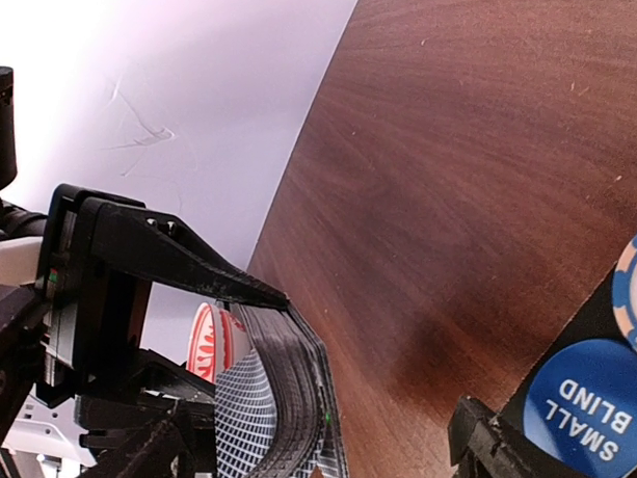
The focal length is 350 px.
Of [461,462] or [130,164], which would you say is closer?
[461,462]

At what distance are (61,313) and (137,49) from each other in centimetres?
32.9

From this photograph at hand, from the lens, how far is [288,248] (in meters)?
0.316

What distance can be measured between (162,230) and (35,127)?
34.8 centimetres

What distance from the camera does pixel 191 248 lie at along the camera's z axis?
0.147 m

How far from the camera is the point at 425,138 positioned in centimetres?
18.6

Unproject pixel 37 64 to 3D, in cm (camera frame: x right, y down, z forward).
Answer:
(-31.8, -19.6, 27.6)

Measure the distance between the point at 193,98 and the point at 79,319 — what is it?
0.312m

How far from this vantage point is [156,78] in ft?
1.106

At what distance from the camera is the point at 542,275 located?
112 mm

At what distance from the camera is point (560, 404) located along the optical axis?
0.285 feet

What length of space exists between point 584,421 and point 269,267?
30.2cm

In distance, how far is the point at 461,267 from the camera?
14.8 cm

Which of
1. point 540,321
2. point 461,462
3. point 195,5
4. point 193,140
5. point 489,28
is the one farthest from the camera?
point 193,140

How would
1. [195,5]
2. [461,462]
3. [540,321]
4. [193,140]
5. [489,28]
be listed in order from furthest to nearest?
1. [193,140]
2. [195,5]
3. [489,28]
4. [540,321]
5. [461,462]

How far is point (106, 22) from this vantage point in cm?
28.6

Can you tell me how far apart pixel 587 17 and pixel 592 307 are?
4.77 inches

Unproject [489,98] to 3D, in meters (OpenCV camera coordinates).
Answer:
(0.083, -0.068, 0.148)

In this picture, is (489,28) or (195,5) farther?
(195,5)

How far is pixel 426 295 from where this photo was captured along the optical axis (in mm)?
163

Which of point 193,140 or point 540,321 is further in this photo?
point 193,140

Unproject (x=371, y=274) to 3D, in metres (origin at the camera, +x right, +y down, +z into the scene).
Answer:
(0.031, 0.021, 0.204)
